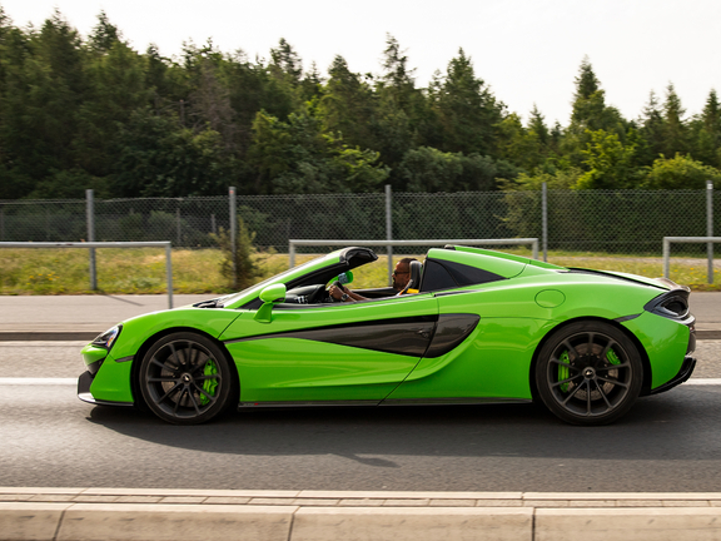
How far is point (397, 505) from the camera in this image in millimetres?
3321

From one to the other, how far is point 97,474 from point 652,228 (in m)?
13.3

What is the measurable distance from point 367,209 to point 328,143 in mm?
26624

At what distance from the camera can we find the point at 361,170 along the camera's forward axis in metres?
38.3

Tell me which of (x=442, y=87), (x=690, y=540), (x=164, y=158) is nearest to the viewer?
(x=690, y=540)

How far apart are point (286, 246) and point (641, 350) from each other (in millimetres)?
9836

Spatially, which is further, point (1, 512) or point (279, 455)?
point (279, 455)

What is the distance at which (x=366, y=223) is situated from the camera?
15.2 meters

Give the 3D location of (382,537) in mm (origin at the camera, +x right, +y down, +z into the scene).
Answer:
(89, 1087, 2918)

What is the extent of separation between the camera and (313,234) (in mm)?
15365

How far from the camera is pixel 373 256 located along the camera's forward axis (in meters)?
5.83

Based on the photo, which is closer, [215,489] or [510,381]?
[215,489]

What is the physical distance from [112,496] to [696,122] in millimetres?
73704

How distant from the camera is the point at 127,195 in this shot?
40.1m

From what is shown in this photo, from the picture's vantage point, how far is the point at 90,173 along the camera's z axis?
1681 inches

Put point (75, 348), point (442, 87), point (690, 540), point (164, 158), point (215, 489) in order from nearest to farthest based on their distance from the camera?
point (690, 540)
point (215, 489)
point (75, 348)
point (164, 158)
point (442, 87)

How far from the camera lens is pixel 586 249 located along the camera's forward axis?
13.7 m

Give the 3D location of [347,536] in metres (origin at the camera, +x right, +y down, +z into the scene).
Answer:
(-0.05, 1.09, 2.94)

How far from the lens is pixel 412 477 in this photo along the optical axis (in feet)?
13.1

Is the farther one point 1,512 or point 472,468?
point 472,468

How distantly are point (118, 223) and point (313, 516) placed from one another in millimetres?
14652

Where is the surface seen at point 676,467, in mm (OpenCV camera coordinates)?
(1809, 1129, 4109)

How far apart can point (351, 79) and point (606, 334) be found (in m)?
47.0
